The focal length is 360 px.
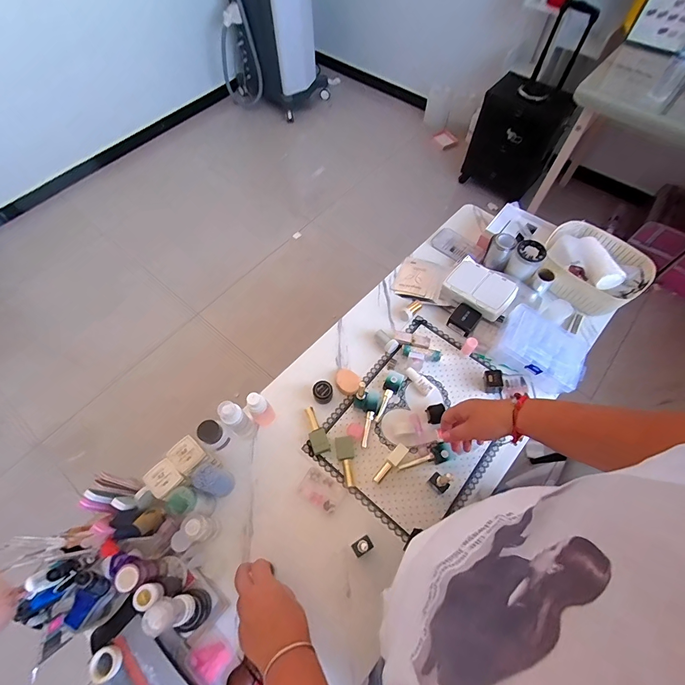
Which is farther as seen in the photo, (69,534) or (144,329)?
(144,329)

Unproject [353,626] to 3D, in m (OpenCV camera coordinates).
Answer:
(0.017, 0.435, 0.558)

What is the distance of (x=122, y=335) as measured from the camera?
216.5 cm

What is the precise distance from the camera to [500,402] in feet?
1.774

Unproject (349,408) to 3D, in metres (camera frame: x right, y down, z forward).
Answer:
(0.014, 0.131, 0.722)

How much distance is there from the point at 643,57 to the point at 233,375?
198.6 centimetres

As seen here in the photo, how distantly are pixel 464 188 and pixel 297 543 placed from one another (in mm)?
2114

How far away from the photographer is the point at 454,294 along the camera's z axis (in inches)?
31.65

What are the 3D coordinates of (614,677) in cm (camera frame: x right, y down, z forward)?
(13.1, 16.1, 17.5)

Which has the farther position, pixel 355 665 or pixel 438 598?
pixel 355 665

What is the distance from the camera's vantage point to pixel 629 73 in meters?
1.435

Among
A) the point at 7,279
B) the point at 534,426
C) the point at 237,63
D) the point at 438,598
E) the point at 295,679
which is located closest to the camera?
the point at 438,598

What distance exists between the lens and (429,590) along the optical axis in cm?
35.9

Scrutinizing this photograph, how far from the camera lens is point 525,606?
0.227 metres

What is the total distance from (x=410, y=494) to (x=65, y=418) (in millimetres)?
2002

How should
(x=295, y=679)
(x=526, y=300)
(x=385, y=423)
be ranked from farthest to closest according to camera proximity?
1. (x=526, y=300)
2. (x=385, y=423)
3. (x=295, y=679)

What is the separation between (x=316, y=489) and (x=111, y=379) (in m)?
1.956

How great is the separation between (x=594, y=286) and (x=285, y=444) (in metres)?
0.709

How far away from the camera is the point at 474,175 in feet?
6.767

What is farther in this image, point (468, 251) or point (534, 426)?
point (468, 251)

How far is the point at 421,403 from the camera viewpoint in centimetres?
71.5

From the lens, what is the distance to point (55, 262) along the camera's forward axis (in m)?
2.026

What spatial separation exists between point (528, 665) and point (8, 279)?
257.4 centimetres
